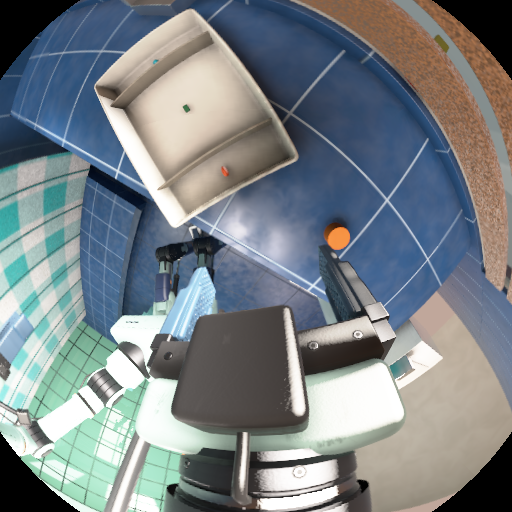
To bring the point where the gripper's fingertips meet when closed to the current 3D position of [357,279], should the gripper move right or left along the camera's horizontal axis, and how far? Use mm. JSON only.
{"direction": "right", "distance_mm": 54}

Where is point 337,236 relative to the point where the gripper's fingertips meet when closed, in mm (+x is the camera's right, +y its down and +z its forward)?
(113, -41, 98)

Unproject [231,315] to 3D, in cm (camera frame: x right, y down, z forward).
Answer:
(-0.7, 1.8, 5.5)

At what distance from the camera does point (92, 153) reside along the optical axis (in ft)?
0.69

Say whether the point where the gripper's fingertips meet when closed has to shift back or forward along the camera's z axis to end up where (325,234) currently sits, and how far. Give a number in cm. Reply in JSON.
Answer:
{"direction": "forward", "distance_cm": 11.2}

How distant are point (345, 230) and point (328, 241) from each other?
0.03m

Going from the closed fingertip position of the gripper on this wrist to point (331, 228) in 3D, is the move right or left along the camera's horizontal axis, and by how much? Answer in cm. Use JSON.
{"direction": "right", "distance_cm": 10.4}

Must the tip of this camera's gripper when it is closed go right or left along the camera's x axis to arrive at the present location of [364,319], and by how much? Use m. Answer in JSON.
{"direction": "right", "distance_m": 0.037}

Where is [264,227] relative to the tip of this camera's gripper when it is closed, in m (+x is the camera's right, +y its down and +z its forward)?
(0.006, -0.055, 0.119)

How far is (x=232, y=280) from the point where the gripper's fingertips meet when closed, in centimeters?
121.3

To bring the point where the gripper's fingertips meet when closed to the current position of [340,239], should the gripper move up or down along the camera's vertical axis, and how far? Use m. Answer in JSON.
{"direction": "up", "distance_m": 0.037}

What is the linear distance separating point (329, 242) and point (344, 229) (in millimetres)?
30

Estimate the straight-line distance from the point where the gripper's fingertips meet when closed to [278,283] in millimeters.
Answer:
1213

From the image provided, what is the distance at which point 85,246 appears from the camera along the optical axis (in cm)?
110.1

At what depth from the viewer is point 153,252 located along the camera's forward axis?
4.117 ft

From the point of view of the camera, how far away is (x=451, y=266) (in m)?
0.30

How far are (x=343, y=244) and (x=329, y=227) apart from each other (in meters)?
0.03

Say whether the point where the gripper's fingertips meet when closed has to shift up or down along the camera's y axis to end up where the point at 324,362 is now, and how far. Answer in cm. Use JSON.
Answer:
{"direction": "down", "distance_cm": 2.4}

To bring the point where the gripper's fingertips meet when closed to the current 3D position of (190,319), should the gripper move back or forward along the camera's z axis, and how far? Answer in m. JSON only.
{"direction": "back", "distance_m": 0.051}

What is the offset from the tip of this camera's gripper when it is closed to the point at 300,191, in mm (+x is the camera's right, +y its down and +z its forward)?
(56, -103, 91)
